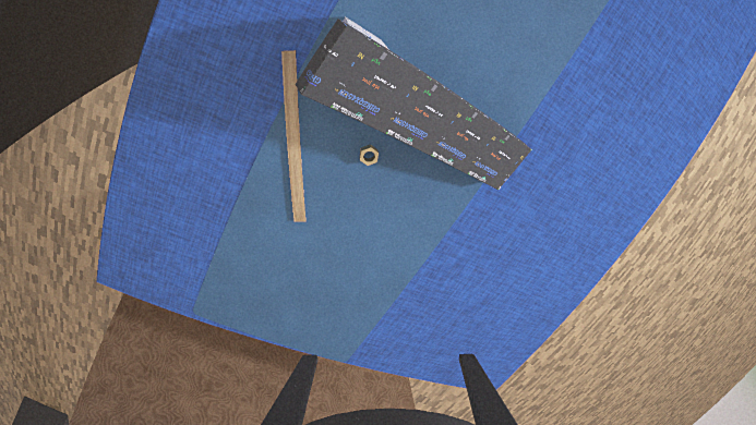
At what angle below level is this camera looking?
Roughly 58 degrees

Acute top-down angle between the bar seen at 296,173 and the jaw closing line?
Roughly 88 degrees

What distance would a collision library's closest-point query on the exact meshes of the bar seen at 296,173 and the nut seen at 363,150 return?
Roughly 0.05 m

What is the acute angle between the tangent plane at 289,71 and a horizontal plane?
Roughly 0 degrees

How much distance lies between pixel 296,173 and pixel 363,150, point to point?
Roughly 0.07 m

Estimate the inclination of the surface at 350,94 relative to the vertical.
Roughly 70 degrees

